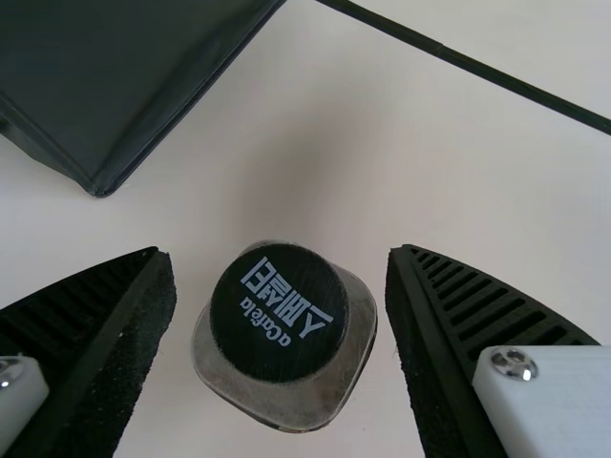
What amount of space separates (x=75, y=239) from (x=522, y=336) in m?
0.293

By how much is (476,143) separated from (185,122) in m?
0.247

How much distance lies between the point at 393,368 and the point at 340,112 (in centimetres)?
20.9

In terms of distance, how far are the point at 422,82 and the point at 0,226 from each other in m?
0.364

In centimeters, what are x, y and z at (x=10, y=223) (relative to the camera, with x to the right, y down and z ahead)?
(-22.2, 0.0, 27.8)

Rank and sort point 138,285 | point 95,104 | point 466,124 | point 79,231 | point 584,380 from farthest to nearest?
point 466,124 > point 79,231 > point 95,104 > point 138,285 > point 584,380

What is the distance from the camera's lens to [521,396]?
0.060 meters

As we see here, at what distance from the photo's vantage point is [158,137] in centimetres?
30.3

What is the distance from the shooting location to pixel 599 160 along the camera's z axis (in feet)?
1.024

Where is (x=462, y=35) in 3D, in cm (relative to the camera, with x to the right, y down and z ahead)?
(15.2, -18.1, 35.6)

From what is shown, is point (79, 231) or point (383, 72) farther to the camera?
point (383, 72)

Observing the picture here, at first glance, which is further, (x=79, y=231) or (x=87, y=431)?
(x=79, y=231)

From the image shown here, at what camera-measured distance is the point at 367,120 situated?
319 mm

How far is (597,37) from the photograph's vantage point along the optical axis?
36.1 centimetres

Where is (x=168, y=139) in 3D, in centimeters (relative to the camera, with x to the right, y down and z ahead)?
(-11.3, -6.9, 30.7)

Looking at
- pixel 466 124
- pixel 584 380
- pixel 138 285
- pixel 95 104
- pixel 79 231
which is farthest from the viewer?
pixel 466 124

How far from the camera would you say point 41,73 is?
203 millimetres

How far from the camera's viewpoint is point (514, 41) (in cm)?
35.6

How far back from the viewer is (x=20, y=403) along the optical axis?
0.062m

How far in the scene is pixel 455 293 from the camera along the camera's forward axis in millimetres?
94

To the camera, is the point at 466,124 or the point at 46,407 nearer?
the point at 46,407

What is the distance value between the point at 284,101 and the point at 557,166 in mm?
236

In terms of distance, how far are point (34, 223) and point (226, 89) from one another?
18.6 cm
